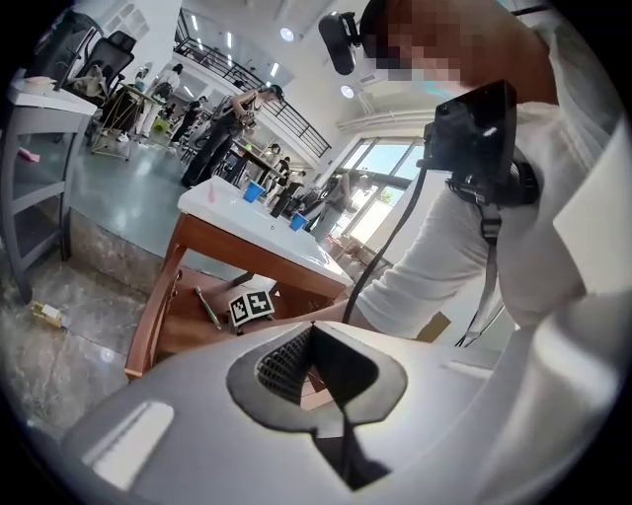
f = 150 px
Estimate how far from the lens the spot at column 421, row 213 is. No need to be exact.
8 feet.
is the toothbrush @ column 208, row 309 more distant from the lens than the spot at column 349, row 229
Write 1 for yes and 0 for no.
0
distance from camera to the spot at column 241, row 146? No need to be exact.
Somewhere near 4 feet.
Where along the depth axis is the spot at column 357, row 143, counting from the camera? No need to be exact.
Approximately 17 feet.
What's the distance from my viewpoint to the spot at column 345, row 233? No need to be exact.
Depth: 13 feet.
Between the spot at column 313, row 288 and the spot at column 270, row 367, which is nearer the lens?
The spot at column 270, row 367 is the nearer one.
How far apart, point to point, are the toothbrush @ column 208, row 309 and the spot at column 241, row 146? No need to be exact.
My estimate is 5 feet.
